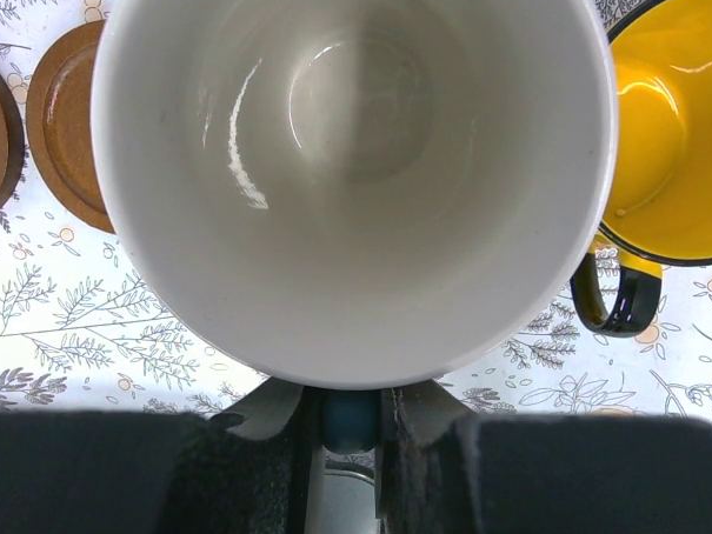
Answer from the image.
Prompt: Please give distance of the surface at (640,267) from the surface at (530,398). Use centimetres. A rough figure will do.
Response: Best guess: 13cm.

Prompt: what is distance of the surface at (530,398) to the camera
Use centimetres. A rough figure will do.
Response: The surface at (530,398) sits about 26cm away.

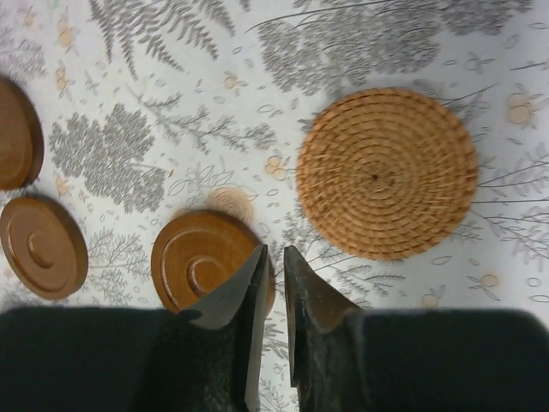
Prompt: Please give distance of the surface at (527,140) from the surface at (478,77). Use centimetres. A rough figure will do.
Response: Best guess: 4cm.

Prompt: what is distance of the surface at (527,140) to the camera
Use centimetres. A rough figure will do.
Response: The surface at (527,140) sits about 18cm away.

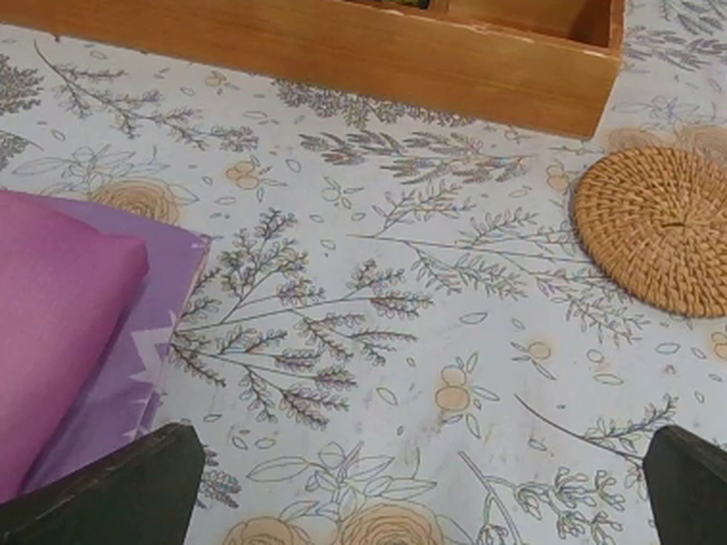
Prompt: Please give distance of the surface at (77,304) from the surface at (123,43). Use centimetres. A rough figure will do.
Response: Best guess: 20cm.

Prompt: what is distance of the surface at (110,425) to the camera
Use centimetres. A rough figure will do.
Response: The surface at (110,425) sits about 25cm away.

